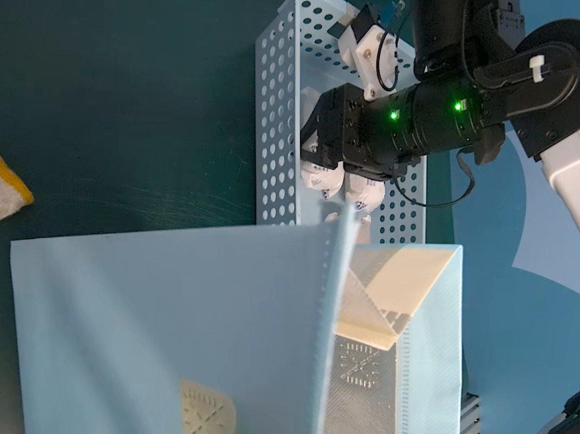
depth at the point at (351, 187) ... 0.41 m.
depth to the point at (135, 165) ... 0.33 m.
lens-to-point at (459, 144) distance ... 0.29 m.
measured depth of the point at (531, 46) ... 0.25 m.
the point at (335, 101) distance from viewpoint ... 0.36 m.
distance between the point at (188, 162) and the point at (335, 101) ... 0.15 m.
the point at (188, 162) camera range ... 0.36 m.
